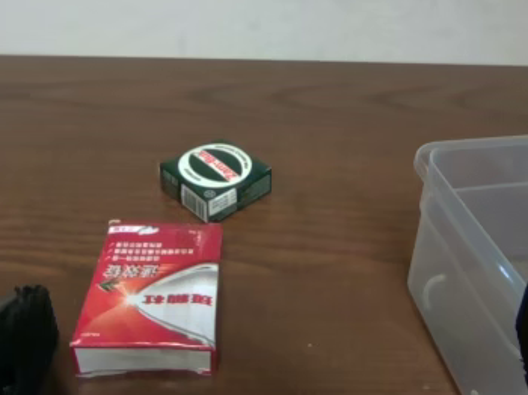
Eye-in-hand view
In reality, the dark green Zam-Buk box @ (216,178) is 70 millimetres wide.
Between the container and the dark green Zam-Buk box @ (216,178), the object deeper in the scene is the dark green Zam-Buk box.
The true width of the red box @ (145,323) is 69 millimetres.
